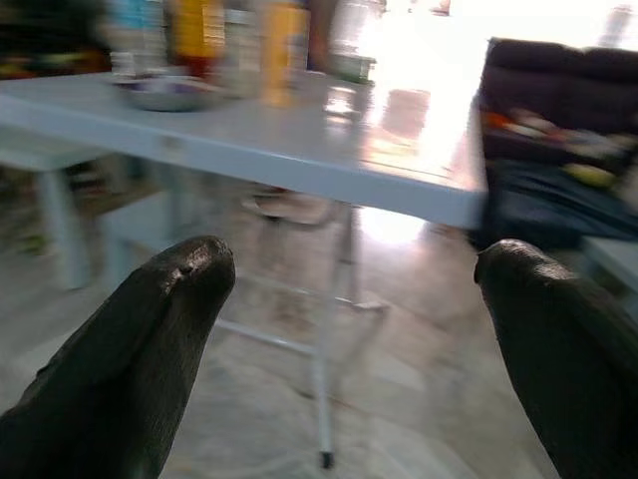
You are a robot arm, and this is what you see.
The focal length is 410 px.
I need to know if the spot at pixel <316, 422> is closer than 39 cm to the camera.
no
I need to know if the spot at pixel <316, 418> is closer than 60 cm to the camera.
no
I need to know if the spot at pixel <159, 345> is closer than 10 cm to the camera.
yes
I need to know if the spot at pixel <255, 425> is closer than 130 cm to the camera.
yes
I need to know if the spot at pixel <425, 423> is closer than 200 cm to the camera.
yes
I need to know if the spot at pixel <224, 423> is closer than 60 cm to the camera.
no
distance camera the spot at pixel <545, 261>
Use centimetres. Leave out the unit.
8.3
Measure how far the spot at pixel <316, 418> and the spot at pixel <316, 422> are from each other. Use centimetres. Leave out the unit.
1.1
